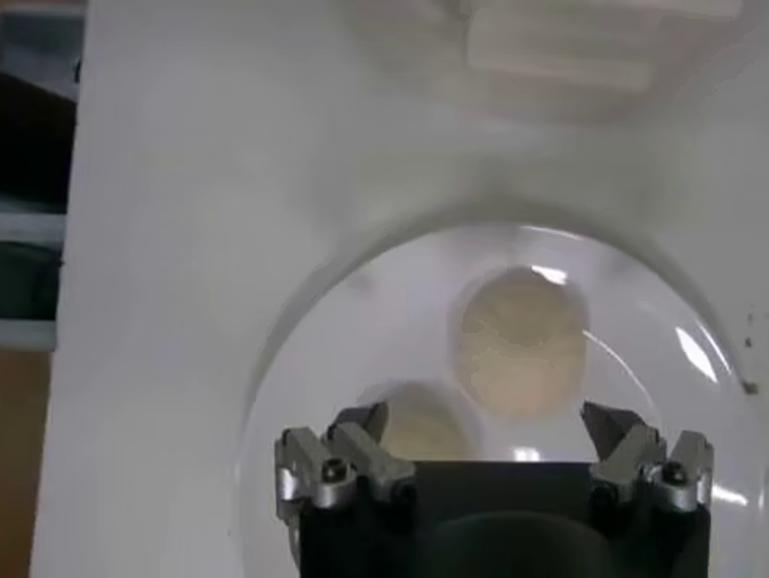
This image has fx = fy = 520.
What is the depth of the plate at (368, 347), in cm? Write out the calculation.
Actual size ≈ 30.4 cm
Opposite edges: (255, 400), (746, 400)
Size in the image = 746 - 255 = 491 px
Depth = focal length · actual size / size in the image = 520 · 30.4 / 491 = 32.2 cm
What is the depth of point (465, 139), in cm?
34.4
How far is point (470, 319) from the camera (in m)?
0.322
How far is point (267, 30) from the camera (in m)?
0.343
